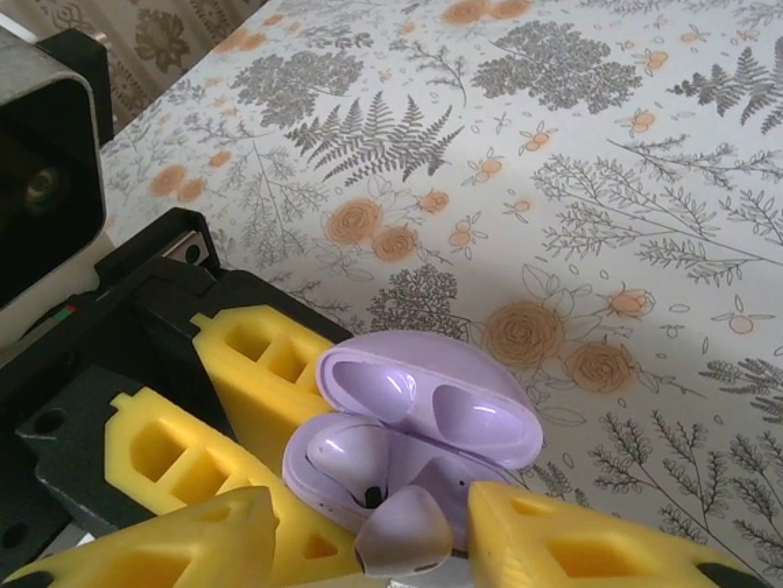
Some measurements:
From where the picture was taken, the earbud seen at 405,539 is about 9 cm away.
